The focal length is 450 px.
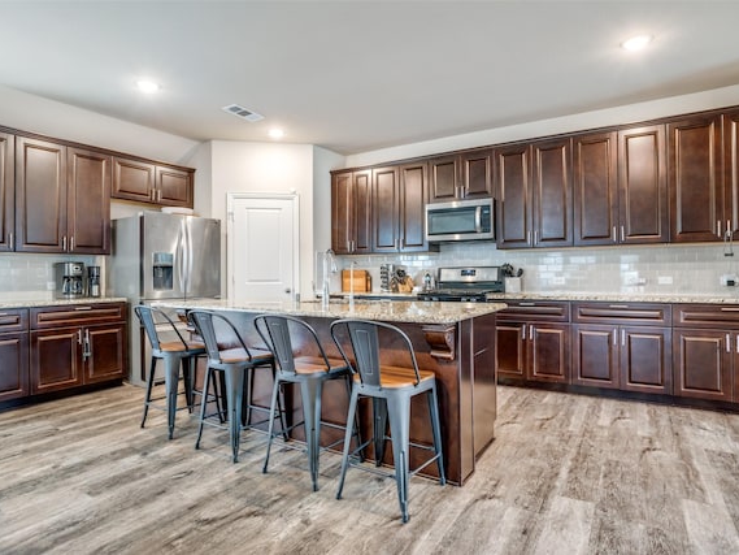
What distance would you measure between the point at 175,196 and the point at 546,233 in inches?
162

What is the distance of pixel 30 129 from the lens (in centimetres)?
419

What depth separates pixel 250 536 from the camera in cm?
195

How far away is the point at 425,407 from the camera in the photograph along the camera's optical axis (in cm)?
250

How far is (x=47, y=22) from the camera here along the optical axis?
9.28 ft

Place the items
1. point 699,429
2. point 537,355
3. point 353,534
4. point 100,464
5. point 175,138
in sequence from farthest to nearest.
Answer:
point 175,138, point 537,355, point 699,429, point 100,464, point 353,534

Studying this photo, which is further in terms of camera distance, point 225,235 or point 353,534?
point 225,235

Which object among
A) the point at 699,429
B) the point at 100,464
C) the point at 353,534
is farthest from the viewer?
the point at 699,429

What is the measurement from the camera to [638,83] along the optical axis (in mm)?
3773

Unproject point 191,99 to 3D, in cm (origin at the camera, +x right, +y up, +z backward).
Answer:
(-161, 161, -405)

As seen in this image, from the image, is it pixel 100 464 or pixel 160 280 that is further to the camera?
pixel 160 280

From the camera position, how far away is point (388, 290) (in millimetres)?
5504

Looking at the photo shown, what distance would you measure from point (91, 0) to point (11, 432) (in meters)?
2.97

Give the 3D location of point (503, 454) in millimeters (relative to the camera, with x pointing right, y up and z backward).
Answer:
(830, -1096, -2782)

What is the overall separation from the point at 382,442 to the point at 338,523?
609mm

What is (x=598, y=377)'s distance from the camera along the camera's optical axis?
13.0ft

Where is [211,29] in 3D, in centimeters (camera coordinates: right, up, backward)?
(-104, 162, -294)

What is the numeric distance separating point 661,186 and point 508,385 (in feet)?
7.47

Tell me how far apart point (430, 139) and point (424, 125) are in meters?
0.55

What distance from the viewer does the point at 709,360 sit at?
3.55 metres

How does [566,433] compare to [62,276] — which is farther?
[62,276]

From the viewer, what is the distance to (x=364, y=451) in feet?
8.84

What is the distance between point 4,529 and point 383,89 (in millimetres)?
3773
